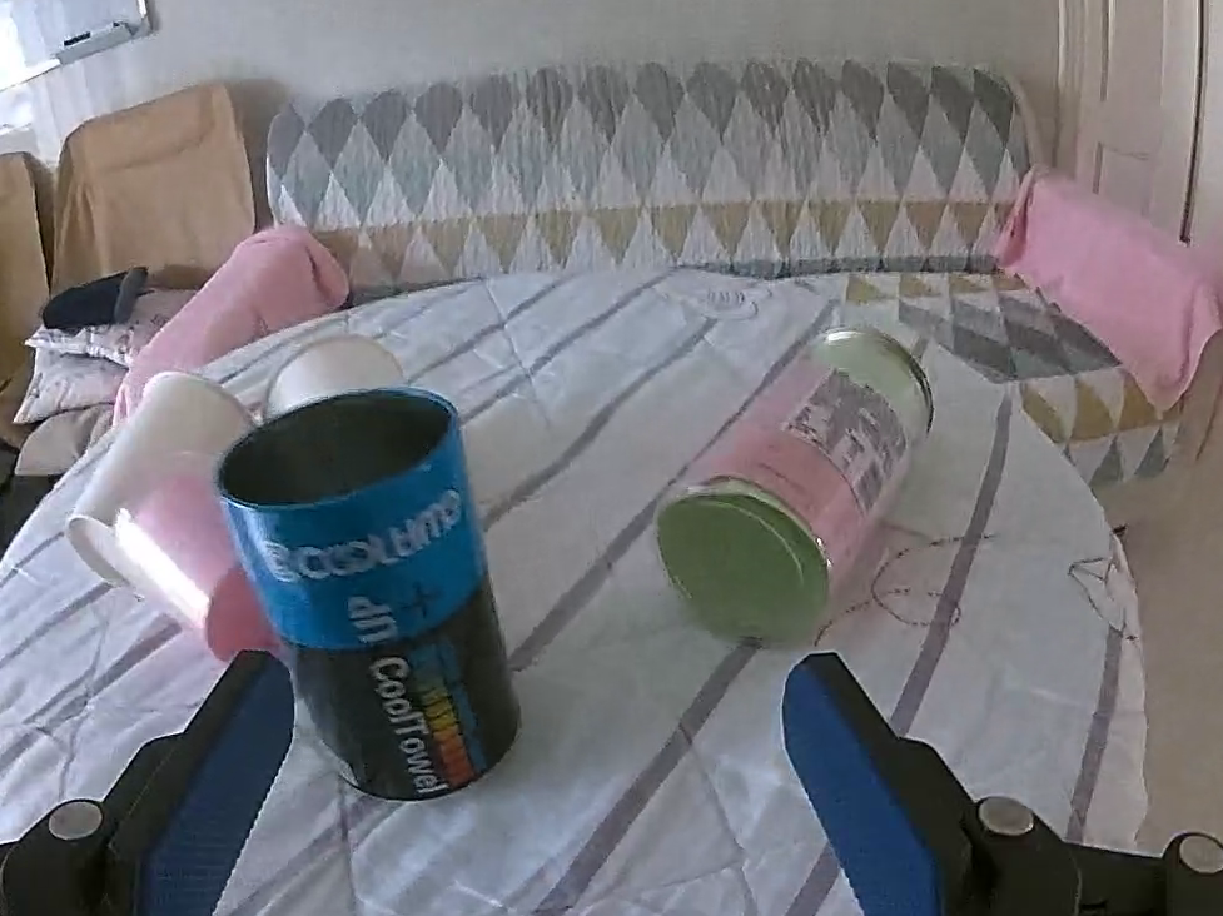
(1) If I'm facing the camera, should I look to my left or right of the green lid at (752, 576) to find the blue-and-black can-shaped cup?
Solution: right
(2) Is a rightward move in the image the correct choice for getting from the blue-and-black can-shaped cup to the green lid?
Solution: yes
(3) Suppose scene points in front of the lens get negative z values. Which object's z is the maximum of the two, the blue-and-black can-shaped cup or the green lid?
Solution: the blue-and-black can-shaped cup
